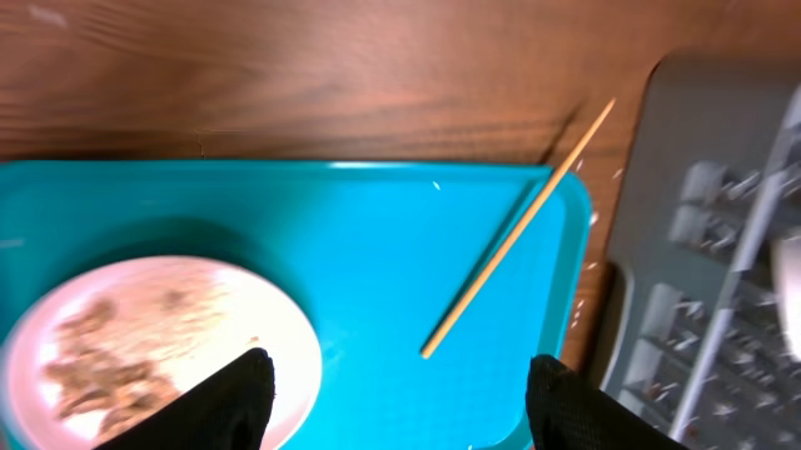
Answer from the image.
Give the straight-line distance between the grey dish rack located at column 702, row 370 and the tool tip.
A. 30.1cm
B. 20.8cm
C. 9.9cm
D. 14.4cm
A
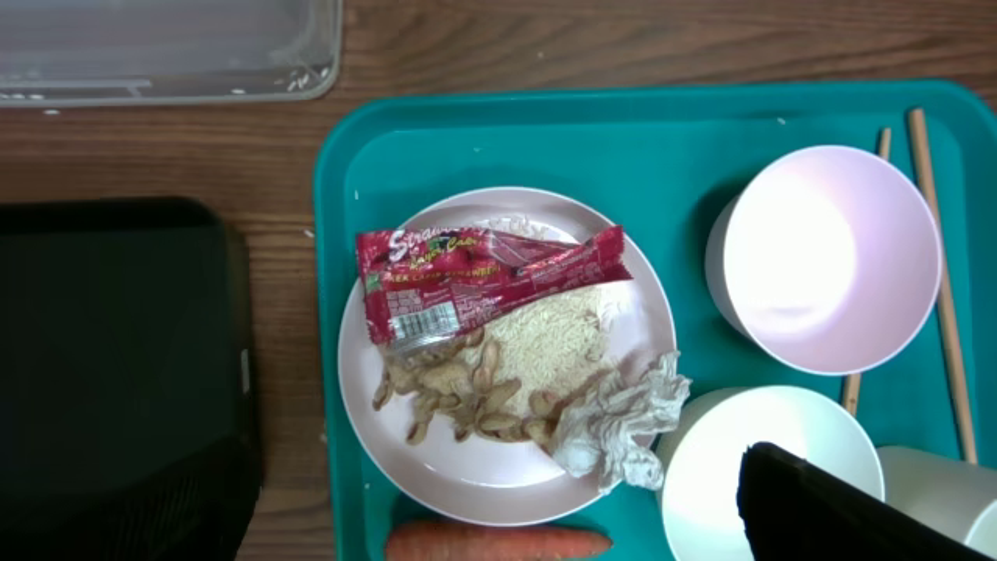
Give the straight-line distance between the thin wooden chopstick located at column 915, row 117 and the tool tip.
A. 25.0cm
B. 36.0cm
B
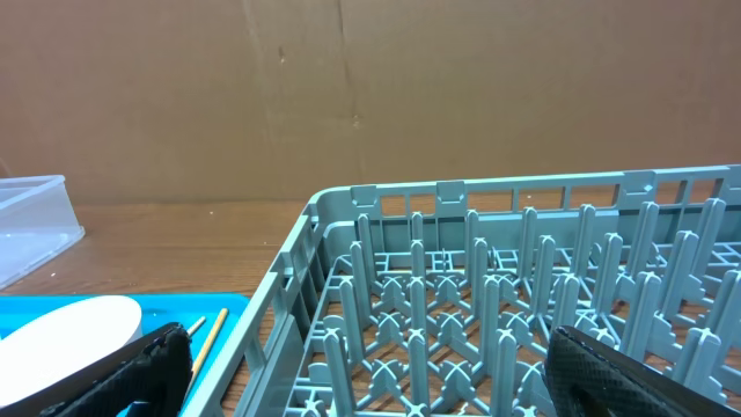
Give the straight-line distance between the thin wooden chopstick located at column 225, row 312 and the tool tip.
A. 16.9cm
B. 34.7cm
B
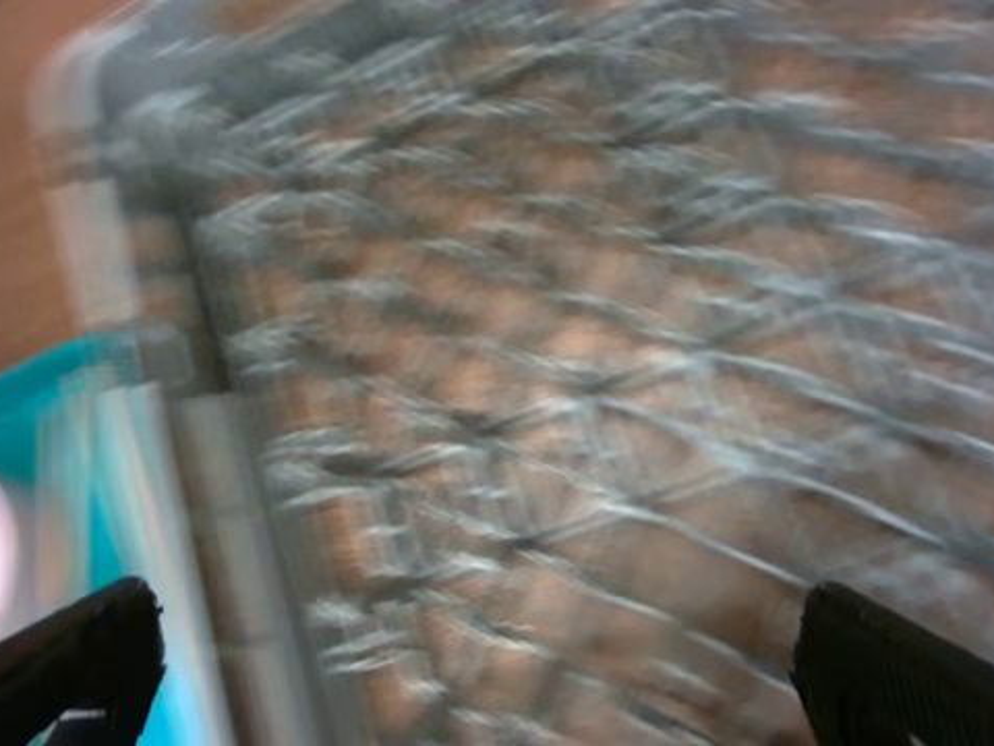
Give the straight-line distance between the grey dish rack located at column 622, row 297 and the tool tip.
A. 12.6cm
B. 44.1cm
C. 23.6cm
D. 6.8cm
C
